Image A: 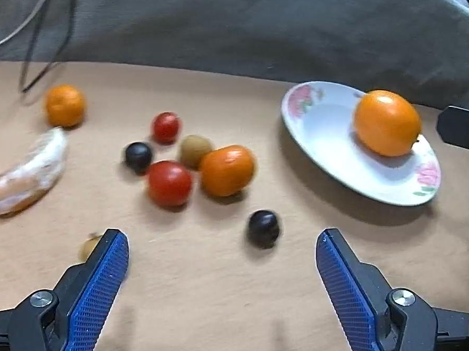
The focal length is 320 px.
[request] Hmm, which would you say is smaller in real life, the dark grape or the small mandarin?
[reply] The dark grape.
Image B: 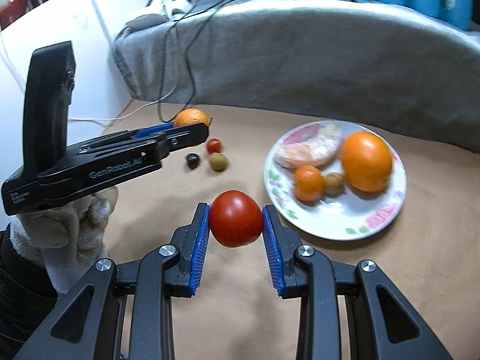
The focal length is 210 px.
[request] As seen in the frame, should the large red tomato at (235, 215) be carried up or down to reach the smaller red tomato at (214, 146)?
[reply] Up.
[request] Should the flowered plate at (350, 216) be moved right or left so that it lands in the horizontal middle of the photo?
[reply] Left.
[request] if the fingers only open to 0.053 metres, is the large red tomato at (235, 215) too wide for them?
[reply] Nope.
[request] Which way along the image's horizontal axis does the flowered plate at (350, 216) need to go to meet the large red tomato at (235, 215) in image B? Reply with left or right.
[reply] Left.
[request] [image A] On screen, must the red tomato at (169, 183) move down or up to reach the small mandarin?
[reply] Up.
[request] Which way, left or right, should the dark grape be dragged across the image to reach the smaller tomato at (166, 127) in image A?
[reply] Left.
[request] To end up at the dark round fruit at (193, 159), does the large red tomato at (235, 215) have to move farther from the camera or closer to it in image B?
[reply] Farther.
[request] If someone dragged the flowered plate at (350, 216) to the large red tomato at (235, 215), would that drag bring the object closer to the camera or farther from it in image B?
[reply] Closer.
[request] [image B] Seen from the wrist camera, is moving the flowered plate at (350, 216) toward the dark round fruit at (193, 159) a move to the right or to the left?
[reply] Left.
